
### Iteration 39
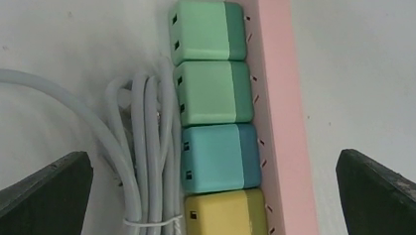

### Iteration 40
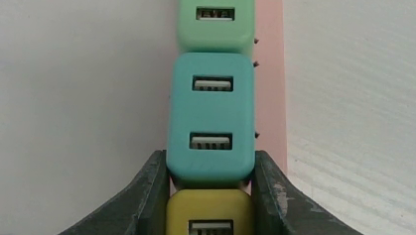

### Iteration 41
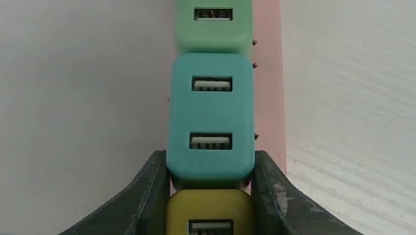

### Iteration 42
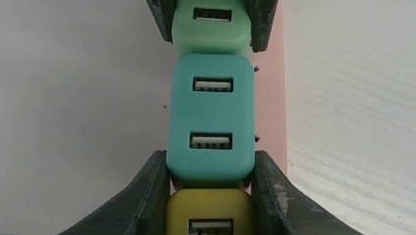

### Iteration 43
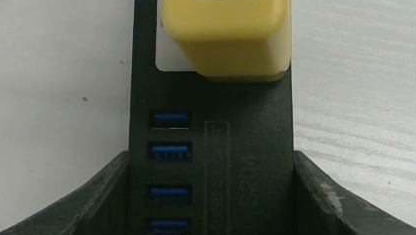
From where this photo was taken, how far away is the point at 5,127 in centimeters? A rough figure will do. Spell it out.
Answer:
seventeen centimetres
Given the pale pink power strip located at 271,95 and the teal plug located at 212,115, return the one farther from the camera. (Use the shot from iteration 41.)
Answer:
the pale pink power strip
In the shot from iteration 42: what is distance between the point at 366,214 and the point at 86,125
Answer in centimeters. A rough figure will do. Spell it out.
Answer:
thirteen centimetres
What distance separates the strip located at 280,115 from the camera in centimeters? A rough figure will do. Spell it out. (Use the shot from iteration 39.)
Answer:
twenty-seven centimetres
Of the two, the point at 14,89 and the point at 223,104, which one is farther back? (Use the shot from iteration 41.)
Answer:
the point at 14,89
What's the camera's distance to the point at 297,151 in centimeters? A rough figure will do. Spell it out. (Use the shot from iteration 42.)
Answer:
twenty centimetres
